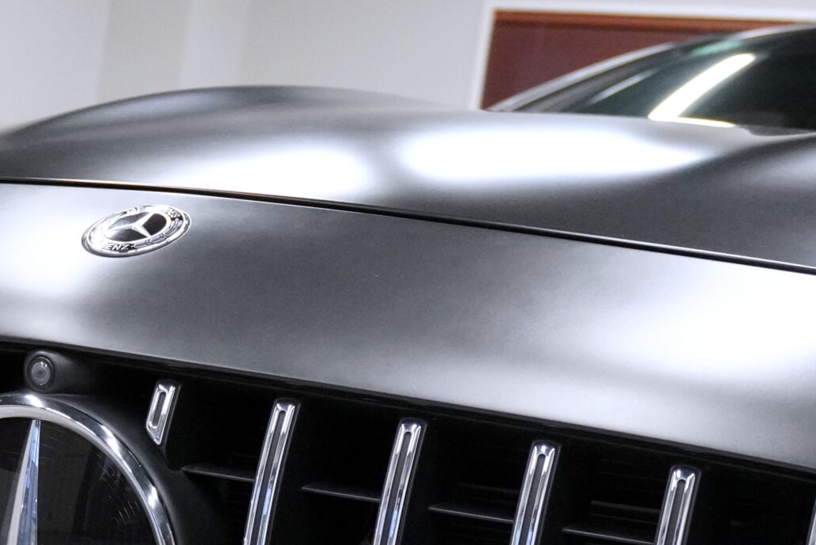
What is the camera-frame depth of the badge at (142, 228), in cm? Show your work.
Edges: (82, 244), (188, 216)
Real span parallel to the image plane: about 6.0 cm
Apparent span = sqrt((188 - 82)^2 + (244 - 216)^2) = 110 px
Focal length: about 2520 px
Distance = focal length * real span / apparent span = 2520 * 6.0 / 110 = 137.5 cm
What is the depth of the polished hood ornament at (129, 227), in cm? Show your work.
Edges: (83, 245), (188, 216)
Real span parallel to the image plane: about 6.0 cm
Apparent span = sqrt((188 - 83)^2 + (245 - 216)^2) = 109 px
Distance = focal length * real span / apparent span = 2520 * 6.0 / 109 = 138.7 cm
